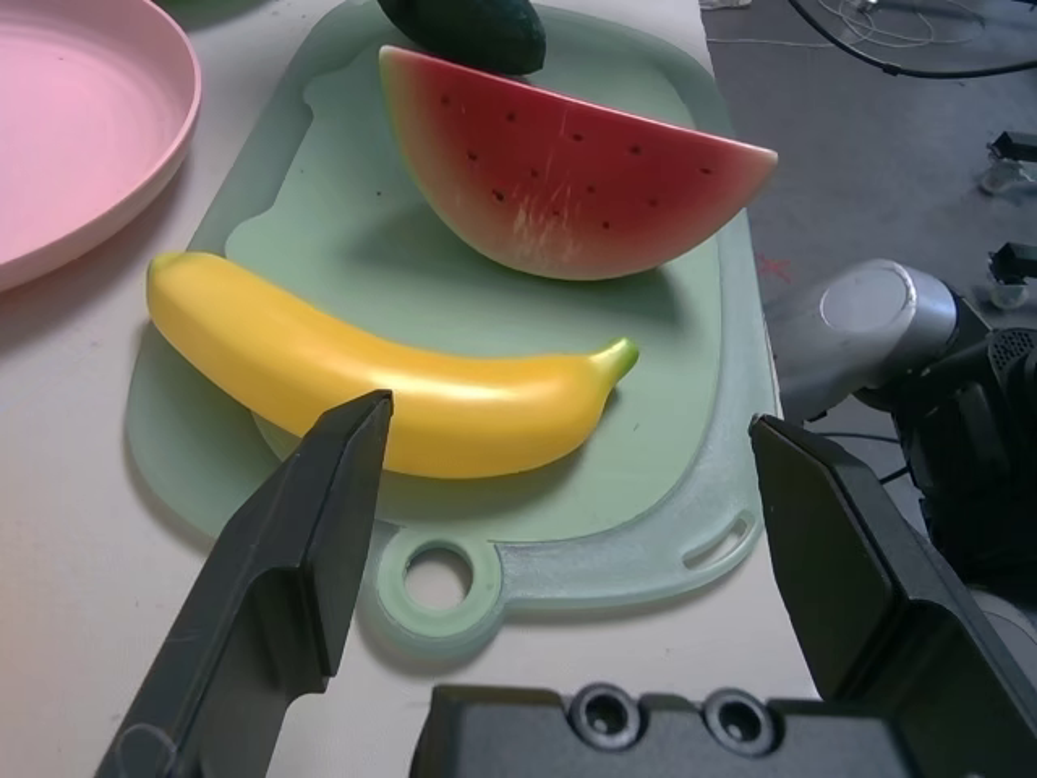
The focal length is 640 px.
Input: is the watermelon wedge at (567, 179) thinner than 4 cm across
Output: No
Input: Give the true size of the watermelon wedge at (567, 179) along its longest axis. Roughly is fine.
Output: About 11 cm
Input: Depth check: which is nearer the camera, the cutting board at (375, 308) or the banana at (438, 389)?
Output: The banana
